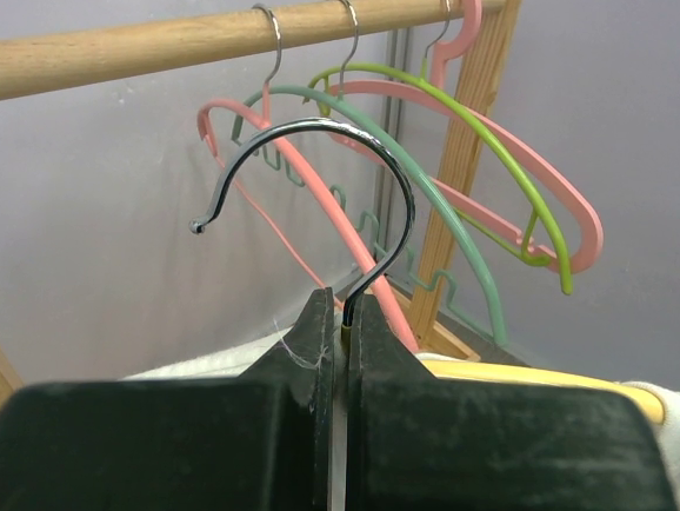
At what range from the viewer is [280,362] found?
8.8 centimetres

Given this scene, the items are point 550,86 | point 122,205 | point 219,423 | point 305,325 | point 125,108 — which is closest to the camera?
point 219,423

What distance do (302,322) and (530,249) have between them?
0.378m

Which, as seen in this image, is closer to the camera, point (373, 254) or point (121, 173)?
point (121, 173)

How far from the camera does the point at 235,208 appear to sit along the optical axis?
67.0cm

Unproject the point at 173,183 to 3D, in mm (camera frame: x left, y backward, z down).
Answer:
(207, -575, -90)

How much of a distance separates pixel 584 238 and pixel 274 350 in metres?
0.361

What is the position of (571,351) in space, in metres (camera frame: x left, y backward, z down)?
(-0.400, -0.789, 0.166)

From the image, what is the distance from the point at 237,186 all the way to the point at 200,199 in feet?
0.180

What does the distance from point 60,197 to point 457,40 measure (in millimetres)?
429

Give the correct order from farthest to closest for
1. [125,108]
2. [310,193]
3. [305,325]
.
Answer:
[310,193], [125,108], [305,325]

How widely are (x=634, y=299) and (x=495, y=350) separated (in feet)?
0.786

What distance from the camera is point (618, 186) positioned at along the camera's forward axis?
24.52 inches

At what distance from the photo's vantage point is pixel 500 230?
0.467 meters

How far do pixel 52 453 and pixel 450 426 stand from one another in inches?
1.07

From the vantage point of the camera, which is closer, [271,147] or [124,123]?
[124,123]

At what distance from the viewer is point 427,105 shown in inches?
18.73

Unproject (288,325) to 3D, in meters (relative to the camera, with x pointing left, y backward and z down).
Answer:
(0.100, -0.905, 0.136)

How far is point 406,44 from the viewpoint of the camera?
29.52 inches

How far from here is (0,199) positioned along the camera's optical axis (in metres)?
0.444

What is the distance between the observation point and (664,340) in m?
0.668

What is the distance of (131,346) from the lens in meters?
0.642

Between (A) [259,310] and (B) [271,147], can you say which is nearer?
(B) [271,147]
